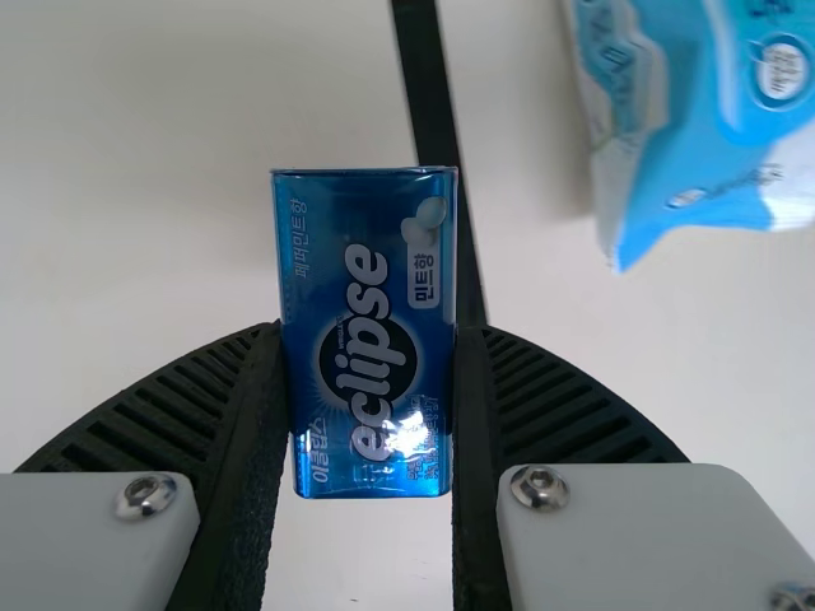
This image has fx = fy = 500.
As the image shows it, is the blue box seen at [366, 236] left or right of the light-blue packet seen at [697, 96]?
Left

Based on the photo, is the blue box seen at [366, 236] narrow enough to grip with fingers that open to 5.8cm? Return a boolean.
True

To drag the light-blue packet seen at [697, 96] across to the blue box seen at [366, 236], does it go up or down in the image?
Down

